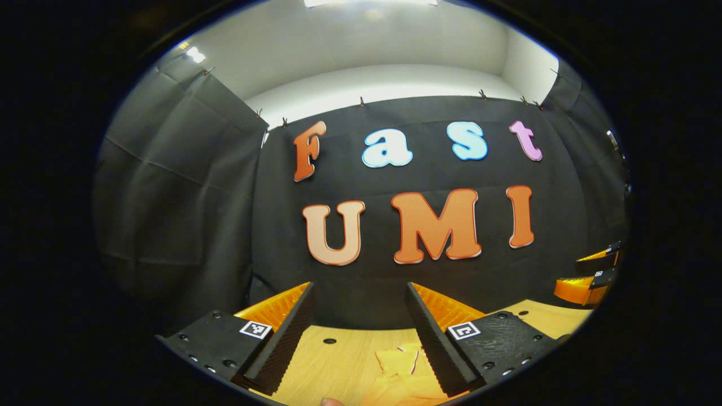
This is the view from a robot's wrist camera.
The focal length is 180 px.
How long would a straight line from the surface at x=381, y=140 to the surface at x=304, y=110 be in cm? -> 76.7 cm
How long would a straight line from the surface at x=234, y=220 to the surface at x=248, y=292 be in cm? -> 40.4 cm
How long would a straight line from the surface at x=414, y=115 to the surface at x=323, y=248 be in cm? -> 92.9 cm
